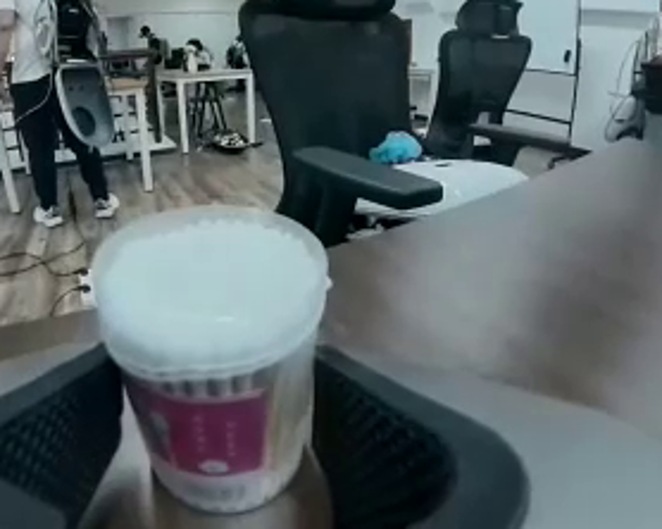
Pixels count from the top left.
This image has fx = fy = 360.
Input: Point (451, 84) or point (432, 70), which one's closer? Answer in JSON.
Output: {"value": "point (451, 84)"}
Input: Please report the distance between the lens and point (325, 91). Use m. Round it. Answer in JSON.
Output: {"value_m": 0.8}
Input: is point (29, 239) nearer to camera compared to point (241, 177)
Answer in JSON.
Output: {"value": true}
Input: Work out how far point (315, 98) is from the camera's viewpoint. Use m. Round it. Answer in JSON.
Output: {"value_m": 0.8}
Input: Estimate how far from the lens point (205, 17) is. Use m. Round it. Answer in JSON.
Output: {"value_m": 4.6}
